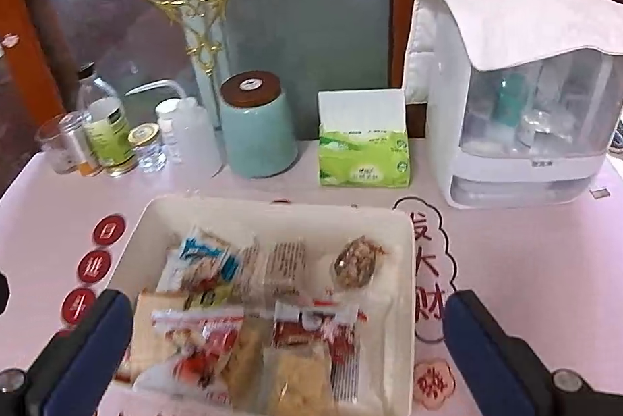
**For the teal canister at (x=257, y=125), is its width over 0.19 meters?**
No

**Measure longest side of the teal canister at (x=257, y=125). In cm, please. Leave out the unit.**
15.6

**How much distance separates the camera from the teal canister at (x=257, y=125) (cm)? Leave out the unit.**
56.3

